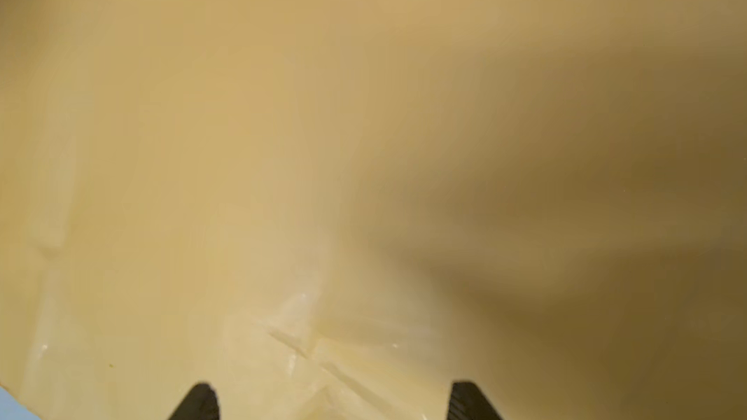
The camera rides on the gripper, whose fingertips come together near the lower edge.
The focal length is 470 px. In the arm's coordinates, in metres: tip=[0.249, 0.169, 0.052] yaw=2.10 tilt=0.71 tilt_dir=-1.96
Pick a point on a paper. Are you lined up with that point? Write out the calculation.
Paper: at (301, 60)
Going straight down, the gripper lands at: (404, 337)
Gap right in the image: about -0.033 m
Gap up in the image: about 0.080 m
Image right, in the arm's axes = (cos(yaw), sin(yaw)) = (cos(2.10), sin(2.10)) = (-0.505, 0.863)
Image up, in the arm's axes = (-sin(yaw), cos(yaw)) = (-0.863, -0.505)
Move = gap right * image right + gap up * image up = -0.033 * (-0.505, 0.863) + 0.080 * (-0.863, -0.505) = (-0.052, -0.069) m
Goal = tip + move = (0.249, 0.169) + (-0.052, -0.069) = (0.197, 0.100) m
Distance to move = sqrt((-0.052)^2 + (-0.069)^2) = 0.086 m
Lined up (within 0.02 m)? 0.086 >= 0.02, so no
